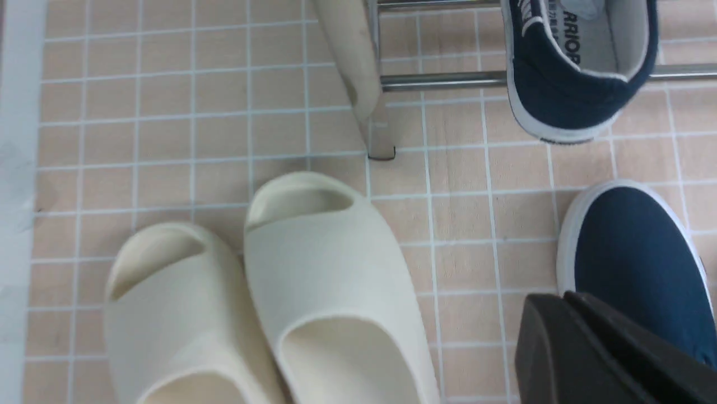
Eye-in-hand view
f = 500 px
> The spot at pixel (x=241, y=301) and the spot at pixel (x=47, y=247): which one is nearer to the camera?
The spot at pixel (x=241, y=301) is closest.
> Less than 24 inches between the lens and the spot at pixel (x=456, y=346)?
Yes
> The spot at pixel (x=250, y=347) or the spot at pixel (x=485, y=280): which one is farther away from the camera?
The more distant is the spot at pixel (x=485, y=280).
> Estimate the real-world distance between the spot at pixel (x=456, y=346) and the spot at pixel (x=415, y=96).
About 7.9 inches.
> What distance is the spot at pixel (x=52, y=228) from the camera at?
That's 16.8 inches.
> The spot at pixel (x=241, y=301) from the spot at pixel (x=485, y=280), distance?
The distance is about 7.1 inches.
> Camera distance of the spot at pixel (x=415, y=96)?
It's 16.5 inches away.
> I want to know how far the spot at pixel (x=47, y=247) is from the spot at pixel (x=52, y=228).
Around 0.6 inches, point to point.
